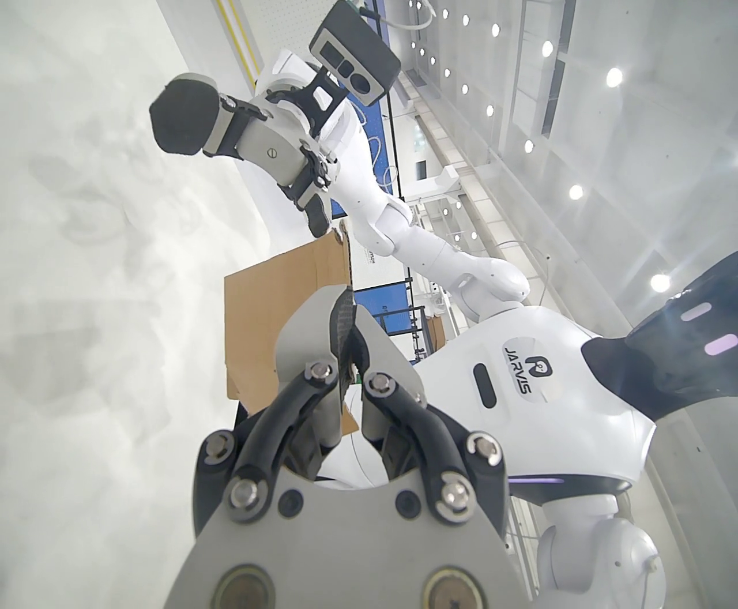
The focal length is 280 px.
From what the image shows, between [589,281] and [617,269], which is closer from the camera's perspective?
[617,269]

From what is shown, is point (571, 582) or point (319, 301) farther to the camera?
point (571, 582)

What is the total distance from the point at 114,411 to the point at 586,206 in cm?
492.5

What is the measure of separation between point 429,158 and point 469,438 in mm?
6813

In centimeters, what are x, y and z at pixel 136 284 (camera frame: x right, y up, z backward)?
(-24.7, 2.8, -30.7)

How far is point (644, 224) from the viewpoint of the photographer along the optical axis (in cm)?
285.5

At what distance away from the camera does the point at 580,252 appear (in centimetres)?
384.6

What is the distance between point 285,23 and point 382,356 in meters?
3.12

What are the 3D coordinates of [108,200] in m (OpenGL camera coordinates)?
(-0.265, 0.118, -0.283)

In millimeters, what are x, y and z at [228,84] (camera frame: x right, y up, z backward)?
(-956, 1722, -2017)

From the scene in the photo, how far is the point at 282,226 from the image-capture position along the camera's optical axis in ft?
8.45

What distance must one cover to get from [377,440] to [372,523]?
40mm

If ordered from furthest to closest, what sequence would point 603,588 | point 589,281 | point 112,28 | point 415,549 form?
1. point 589,281
2. point 112,28
3. point 603,588
4. point 415,549

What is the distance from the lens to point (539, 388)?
0.36 metres

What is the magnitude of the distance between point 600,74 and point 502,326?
4300 millimetres

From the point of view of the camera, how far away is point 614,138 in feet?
9.42

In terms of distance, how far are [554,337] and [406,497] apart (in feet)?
1.50

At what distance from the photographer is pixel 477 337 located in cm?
46.3

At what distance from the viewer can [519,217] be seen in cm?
475.5

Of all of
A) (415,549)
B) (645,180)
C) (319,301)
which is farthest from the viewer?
(645,180)

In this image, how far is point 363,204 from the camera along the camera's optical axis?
18.25 inches

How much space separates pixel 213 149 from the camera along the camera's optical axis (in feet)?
0.72

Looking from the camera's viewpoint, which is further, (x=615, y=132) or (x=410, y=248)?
(x=615, y=132)
